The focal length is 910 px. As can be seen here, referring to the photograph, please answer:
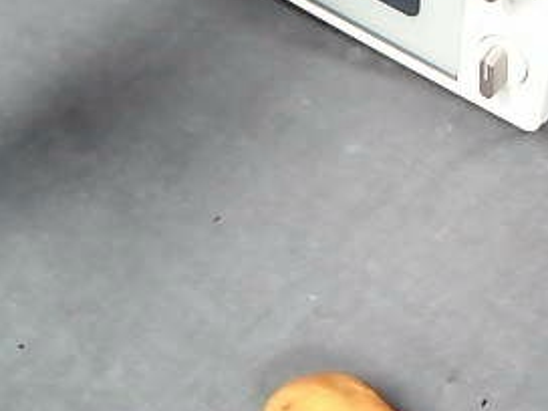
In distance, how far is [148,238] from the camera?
1.993 feet

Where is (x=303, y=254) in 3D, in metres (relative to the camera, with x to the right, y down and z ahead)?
(0.019, 0.032, 0.590)

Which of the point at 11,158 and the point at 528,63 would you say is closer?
the point at 528,63

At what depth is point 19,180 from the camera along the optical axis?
64.2cm

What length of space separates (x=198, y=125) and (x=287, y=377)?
203 millimetres

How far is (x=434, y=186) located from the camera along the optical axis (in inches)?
24.05

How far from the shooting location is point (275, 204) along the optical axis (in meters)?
0.614

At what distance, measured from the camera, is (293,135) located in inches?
25.35

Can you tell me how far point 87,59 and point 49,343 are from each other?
0.227 meters

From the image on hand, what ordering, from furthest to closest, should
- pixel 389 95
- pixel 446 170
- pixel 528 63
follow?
pixel 389 95
pixel 446 170
pixel 528 63

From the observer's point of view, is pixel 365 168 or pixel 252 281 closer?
pixel 252 281

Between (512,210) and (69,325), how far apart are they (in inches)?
11.55

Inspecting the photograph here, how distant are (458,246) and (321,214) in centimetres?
9.4

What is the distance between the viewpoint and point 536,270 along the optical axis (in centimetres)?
56.7

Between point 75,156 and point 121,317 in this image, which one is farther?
point 75,156

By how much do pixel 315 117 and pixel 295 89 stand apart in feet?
0.098

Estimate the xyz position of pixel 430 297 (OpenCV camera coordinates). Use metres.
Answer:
(0.098, 0.058, 0.565)

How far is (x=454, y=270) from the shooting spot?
1.880 ft

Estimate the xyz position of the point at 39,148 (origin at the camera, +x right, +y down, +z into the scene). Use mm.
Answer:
(-159, -38, 656)

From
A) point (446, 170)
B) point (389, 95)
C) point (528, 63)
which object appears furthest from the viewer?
point (389, 95)

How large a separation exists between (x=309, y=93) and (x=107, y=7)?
0.175 meters

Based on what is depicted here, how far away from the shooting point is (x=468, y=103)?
0.647 m

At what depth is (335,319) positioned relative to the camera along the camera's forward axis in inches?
22.16
